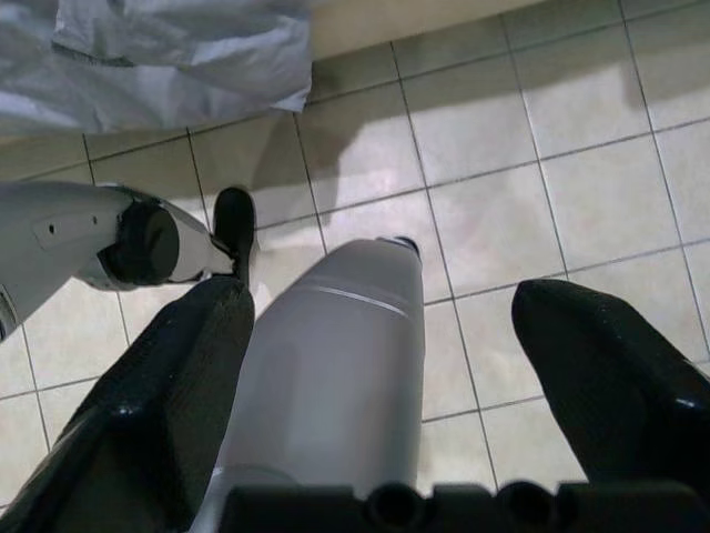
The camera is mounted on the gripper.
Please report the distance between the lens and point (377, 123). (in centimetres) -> 67.5 cm
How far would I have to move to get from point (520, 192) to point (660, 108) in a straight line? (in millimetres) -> 237 mm
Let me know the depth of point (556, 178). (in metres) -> 0.668 m
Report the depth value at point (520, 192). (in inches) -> 26.4 in
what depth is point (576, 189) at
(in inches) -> 26.3 in
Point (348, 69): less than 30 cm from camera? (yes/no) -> No
